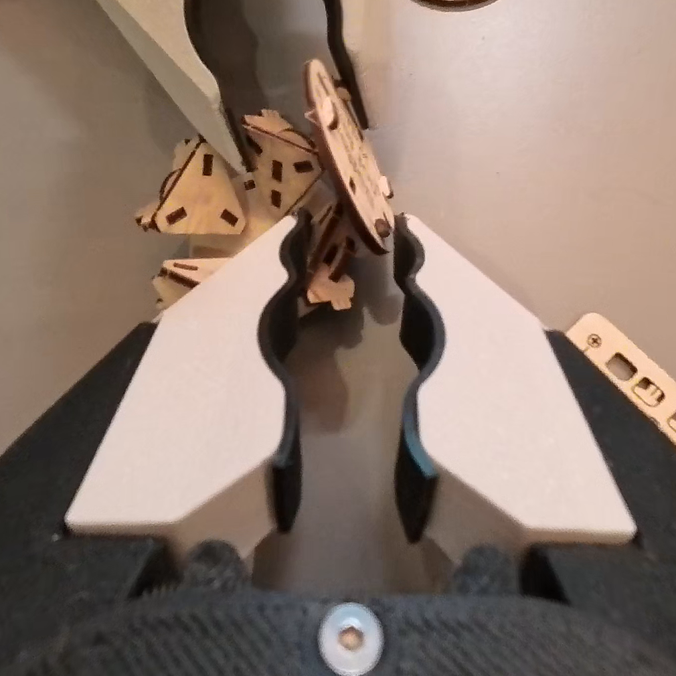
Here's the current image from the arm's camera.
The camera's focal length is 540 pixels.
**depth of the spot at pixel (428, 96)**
Approximately 7.0 in.

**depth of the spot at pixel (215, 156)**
Approximately 5.9 in.

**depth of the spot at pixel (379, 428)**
Approximately 6.4 in.

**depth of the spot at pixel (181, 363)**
Approximately 3.5 in.

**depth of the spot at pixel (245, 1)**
Approximately 7.7 in.

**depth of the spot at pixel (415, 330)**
Approximately 4.2 in.

